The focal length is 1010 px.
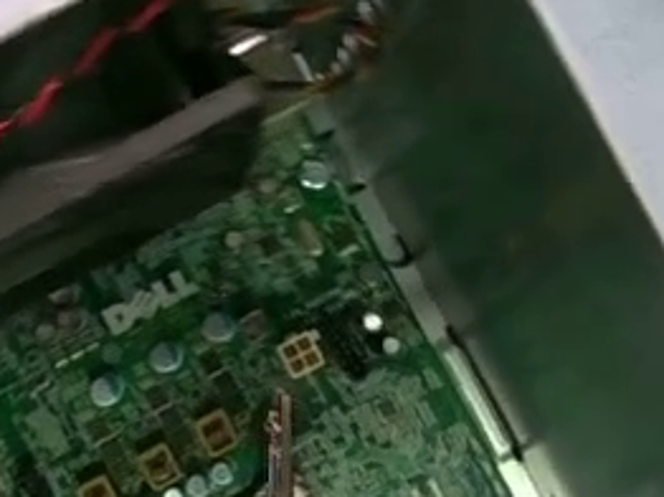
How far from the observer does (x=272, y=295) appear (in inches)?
11.05

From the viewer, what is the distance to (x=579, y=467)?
24.5 centimetres

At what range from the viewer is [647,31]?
0.15m

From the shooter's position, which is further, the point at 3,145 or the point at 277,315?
the point at 277,315

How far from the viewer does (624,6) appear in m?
0.15

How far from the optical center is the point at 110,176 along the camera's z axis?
135 millimetres

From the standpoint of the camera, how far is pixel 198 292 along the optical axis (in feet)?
0.91

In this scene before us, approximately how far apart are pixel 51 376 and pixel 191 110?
0.15 metres

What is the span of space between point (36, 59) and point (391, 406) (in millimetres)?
175

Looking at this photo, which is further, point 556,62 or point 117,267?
point 117,267

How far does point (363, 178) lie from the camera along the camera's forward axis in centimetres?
29.5

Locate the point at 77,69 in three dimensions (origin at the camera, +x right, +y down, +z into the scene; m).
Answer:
(-0.034, -0.024, 0.132)

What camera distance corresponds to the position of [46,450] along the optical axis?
269mm

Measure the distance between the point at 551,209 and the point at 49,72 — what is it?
0.09 metres

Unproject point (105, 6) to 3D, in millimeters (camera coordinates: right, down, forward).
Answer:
(-30, -32, 134)

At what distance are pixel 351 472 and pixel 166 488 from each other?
0.169 feet

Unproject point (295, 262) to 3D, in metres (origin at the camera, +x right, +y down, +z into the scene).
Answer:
(-0.011, 0.004, 0.282)

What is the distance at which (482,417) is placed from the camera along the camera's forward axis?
29.2 centimetres

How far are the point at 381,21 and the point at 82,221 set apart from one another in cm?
7.8
